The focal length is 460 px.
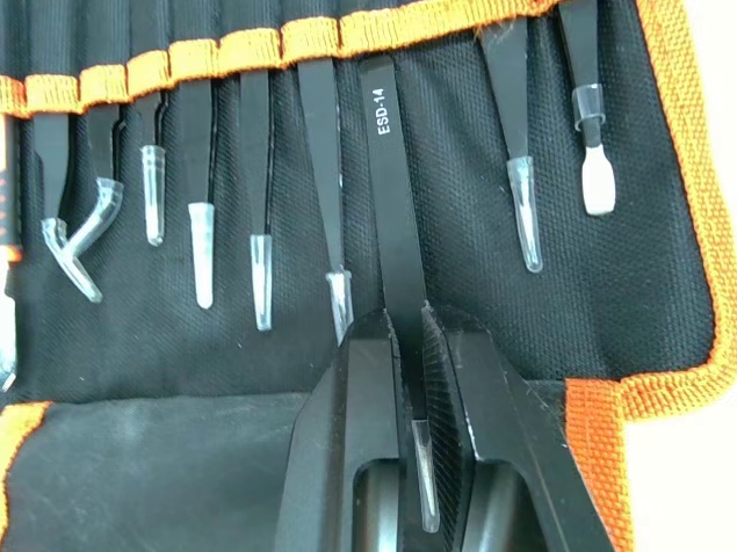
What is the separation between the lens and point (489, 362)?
72mm

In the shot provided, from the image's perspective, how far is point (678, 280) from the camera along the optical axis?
0.309ft

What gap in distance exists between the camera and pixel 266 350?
11.2 centimetres

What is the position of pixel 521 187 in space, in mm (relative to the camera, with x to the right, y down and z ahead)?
(34, -20, 103)

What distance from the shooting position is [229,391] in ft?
0.365

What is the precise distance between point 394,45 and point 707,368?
0.325ft

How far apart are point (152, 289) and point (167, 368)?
0.021 meters

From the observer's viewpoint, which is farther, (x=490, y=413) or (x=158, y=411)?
(x=158, y=411)

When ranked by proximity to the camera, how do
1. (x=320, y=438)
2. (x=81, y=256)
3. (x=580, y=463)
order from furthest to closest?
(x=81, y=256)
(x=580, y=463)
(x=320, y=438)

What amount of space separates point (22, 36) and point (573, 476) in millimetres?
168

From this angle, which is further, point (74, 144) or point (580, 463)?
point (74, 144)

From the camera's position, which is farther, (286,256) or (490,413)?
(286,256)

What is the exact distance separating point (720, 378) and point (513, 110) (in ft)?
0.230

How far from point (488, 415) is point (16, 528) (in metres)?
0.121

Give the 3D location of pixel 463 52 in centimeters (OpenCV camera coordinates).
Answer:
(2.3, -5.3, 10.9)

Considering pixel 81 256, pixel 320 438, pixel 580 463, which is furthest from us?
pixel 81 256

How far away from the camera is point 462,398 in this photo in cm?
6.5

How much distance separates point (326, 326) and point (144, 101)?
0.262 feet

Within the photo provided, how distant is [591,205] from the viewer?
10.0cm

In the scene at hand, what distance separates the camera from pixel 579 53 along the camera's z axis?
0.335 feet

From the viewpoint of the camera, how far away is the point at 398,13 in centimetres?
11.1

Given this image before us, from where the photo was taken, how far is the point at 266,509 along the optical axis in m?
0.102

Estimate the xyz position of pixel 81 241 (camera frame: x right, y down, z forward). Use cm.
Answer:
(-7.7, -0.9, 12.2)
